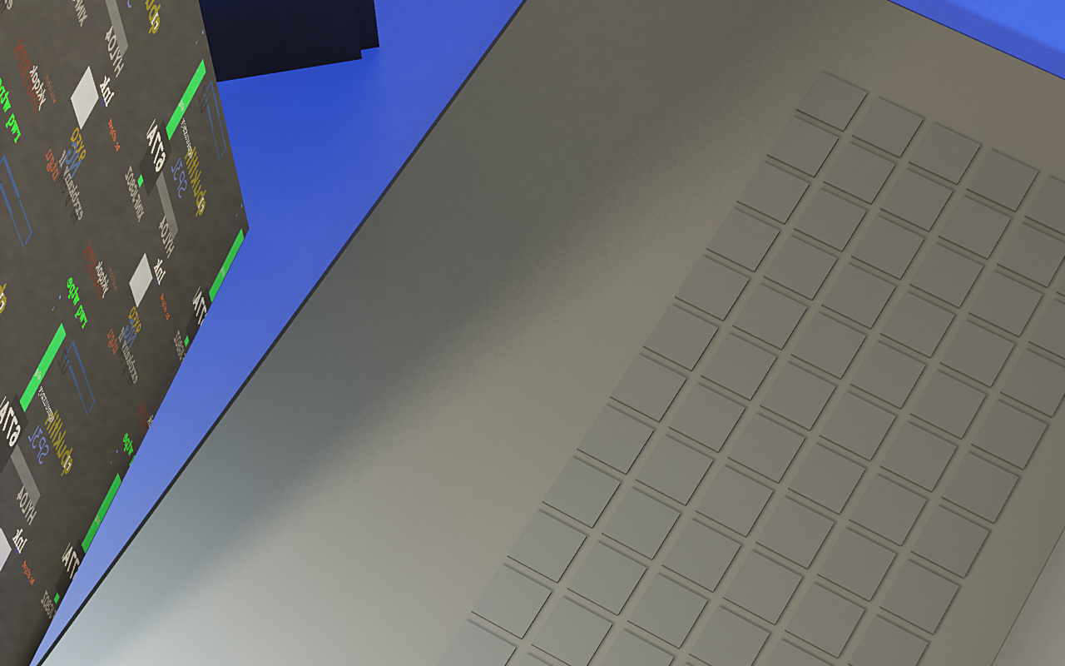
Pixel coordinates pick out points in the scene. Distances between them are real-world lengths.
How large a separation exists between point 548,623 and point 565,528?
29mm

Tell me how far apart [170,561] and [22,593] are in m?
0.044

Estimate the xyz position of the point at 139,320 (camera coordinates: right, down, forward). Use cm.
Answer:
(-10.8, -0.4, 66.6)

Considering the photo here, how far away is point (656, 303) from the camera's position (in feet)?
2.317

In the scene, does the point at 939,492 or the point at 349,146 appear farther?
the point at 349,146

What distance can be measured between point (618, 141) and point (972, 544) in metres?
0.164

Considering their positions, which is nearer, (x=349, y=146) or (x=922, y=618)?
(x=922, y=618)

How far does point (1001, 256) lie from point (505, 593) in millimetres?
179

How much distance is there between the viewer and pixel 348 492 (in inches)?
26.70

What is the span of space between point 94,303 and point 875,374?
0.222 metres

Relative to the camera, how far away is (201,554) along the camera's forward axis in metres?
0.670

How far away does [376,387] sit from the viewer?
27.33 inches

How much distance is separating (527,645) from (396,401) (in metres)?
0.083

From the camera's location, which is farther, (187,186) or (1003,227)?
(1003,227)

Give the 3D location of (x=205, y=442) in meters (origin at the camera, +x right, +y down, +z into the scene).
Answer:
(-0.092, 0.031, 0.687)

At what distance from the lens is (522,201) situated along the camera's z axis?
2.376ft

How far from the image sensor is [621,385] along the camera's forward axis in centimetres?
69.2

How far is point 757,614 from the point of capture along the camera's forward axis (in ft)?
2.157

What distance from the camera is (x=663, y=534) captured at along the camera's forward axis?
0.669 meters

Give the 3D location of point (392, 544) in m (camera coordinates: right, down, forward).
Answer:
(-0.039, 0.058, 0.670)

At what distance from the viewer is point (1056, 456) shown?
2.232ft
